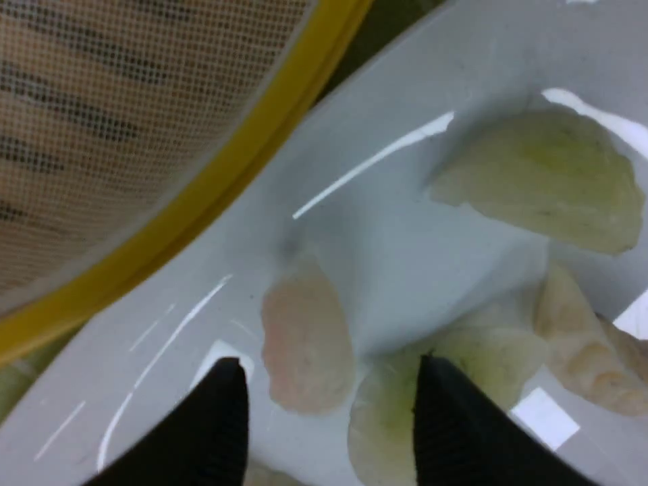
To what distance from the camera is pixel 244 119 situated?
0.10 m

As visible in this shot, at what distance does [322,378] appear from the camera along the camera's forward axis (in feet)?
0.54

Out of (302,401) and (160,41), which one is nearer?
(160,41)

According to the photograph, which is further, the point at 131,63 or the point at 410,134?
the point at 410,134

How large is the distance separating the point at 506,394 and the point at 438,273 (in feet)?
0.12

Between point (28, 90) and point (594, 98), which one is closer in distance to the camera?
point (28, 90)

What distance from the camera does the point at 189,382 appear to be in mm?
167

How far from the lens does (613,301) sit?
17.2 cm

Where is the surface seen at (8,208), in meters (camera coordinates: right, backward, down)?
(-0.067, -0.129, -0.007)

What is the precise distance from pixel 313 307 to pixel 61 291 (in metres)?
0.07

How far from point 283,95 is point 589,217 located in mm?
97

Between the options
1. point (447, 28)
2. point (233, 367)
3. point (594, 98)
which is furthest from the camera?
point (594, 98)

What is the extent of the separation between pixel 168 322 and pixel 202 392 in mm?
65

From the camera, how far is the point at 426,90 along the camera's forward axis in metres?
0.15

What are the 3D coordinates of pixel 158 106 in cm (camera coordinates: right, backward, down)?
(-3.5, -13.0, -2.9)

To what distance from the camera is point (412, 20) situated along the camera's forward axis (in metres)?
0.15

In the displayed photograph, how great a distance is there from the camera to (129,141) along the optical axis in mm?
131

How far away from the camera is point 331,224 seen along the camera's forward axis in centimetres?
15.7

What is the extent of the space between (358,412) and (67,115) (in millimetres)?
103

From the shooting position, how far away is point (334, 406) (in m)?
0.17

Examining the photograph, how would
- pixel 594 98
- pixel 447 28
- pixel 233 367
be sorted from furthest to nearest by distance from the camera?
pixel 594 98
pixel 447 28
pixel 233 367

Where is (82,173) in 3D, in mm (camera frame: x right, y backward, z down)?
(-52, -131, -15)

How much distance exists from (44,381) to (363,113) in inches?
3.99
